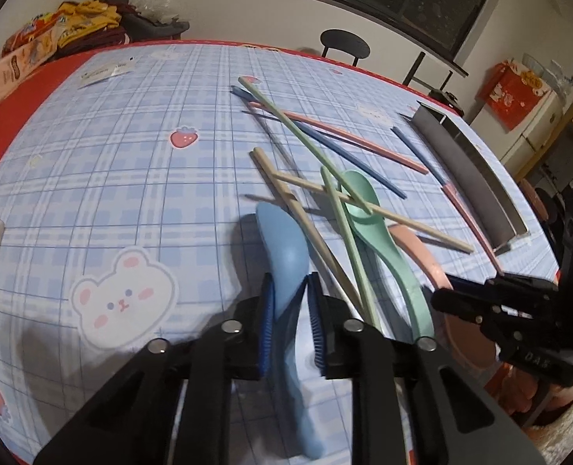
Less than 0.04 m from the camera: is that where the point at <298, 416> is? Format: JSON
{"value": false}
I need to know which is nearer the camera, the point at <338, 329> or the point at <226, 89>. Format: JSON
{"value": "point at <338, 329>"}
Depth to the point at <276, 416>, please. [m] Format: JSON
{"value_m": 0.096}
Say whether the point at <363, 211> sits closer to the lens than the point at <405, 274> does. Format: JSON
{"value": false}
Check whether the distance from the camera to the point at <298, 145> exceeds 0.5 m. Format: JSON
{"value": false}
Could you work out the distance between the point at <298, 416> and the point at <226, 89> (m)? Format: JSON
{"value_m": 0.316}
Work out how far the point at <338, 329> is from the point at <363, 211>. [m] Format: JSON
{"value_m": 0.110}
